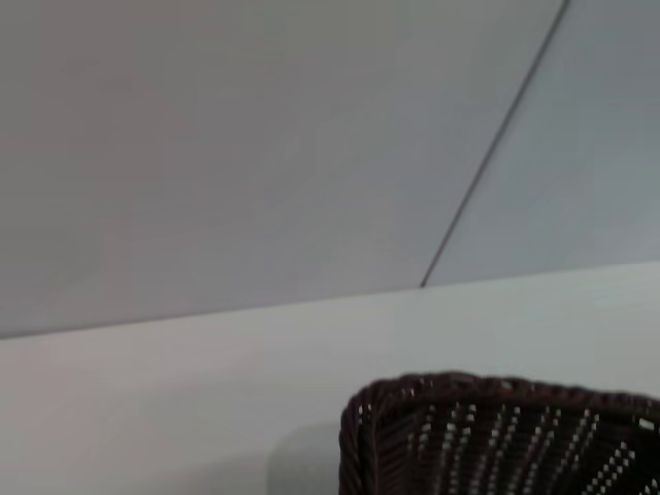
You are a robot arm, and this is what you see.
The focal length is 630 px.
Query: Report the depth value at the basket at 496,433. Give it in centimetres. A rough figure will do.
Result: approximately 34 centimetres
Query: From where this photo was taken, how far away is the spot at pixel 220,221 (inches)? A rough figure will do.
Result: approximately 15 inches
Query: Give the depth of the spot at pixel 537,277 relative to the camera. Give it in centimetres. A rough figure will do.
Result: approximately 58 centimetres
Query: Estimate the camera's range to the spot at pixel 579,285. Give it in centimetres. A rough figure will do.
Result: approximately 60 centimetres
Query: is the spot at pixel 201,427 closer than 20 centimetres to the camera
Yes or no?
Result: no
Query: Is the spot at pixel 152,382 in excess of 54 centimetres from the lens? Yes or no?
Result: no
